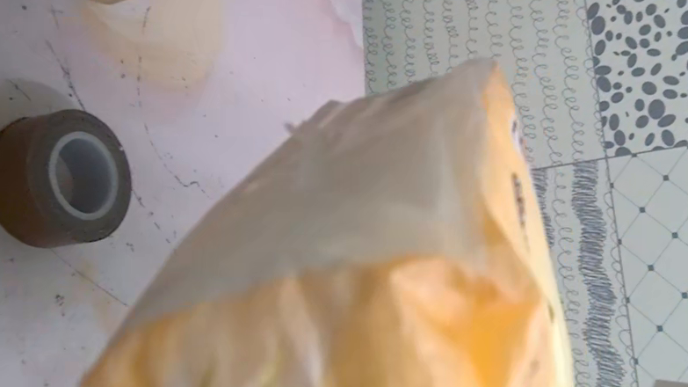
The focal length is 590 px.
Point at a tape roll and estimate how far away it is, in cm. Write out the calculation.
Position in the image: (56, 167)
Endpoints: (47, 115), (66, 243)
Apparent size = √((66 − 47)² + (243 − 115)²) = 129 px
Physical size ≈ 5.3 cm
Depth = focal length × physical size ÷ apparent size = 590 × 5.3 ÷ 129 = 24.2 cm
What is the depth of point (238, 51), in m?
0.449
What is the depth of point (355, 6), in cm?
70.1
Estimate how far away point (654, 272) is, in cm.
62.5
